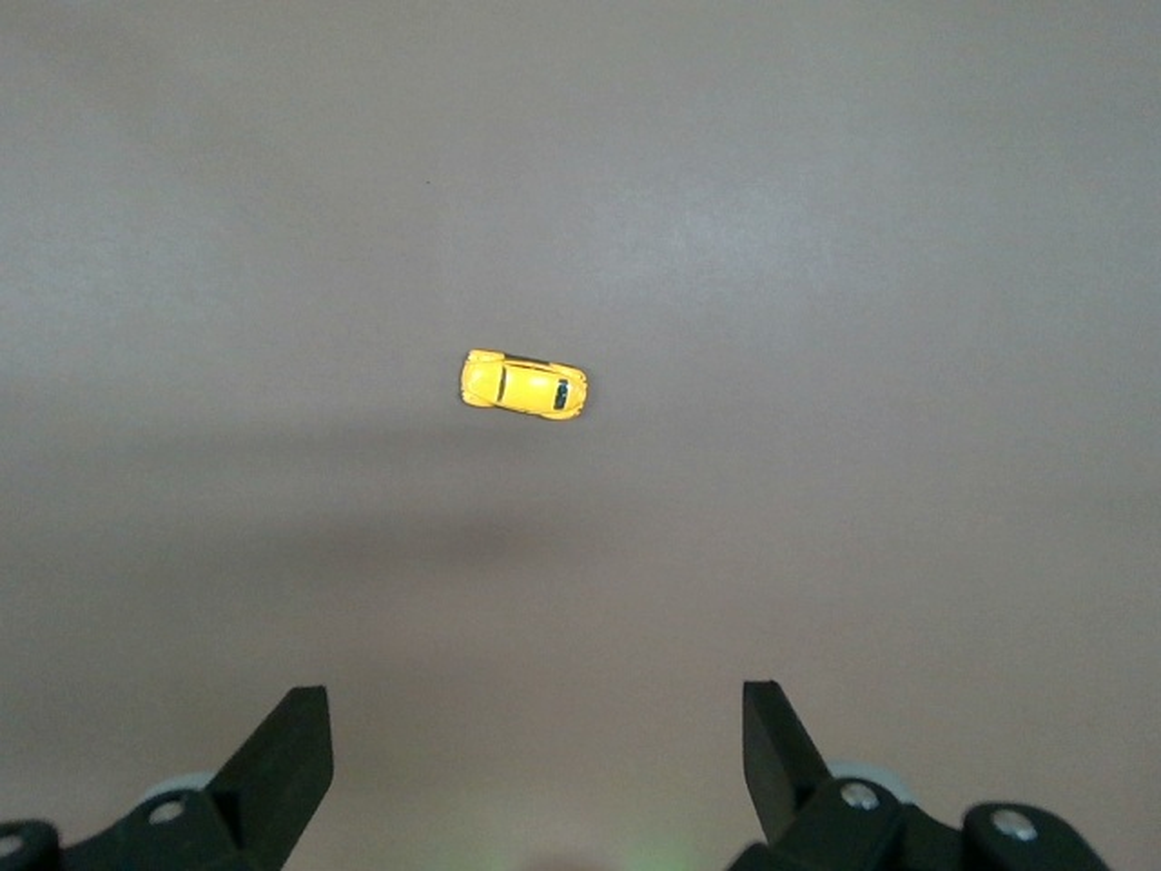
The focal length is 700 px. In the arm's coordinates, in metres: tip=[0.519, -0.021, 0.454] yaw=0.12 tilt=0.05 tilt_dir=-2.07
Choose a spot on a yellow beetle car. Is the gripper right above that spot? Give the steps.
Yellow beetle car: pixel (541, 389)
Going straight down, the gripper lands at: (582, 424)
Offset right in the image ≈ -0.031 m
Offset up in the image ≈ 0.036 m
Image right, in the arm's axes = (cos(yaw), sin(yaw)) = (cos(0.12), sin(0.12)) = (0.993, 0.120)
Image up, in the arm's axes = (-sin(yaw), cos(yaw)) = (-0.120, 0.993)
Move = offset right × image right + offset up × image up = -0.031 × (0.993, 0.120) + 0.036 × (-0.120, 0.993) = (-0.035, 0.032) m
Goal = tip + move = (0.519, -0.021) + (-0.035, 0.032) = (0.484, 0.011) m
Length of the move = √((-0.035)² + 0.032²) = 0.047 m
Lined up (within 0.02 m)? 0.047 ≥ 0.02, so no
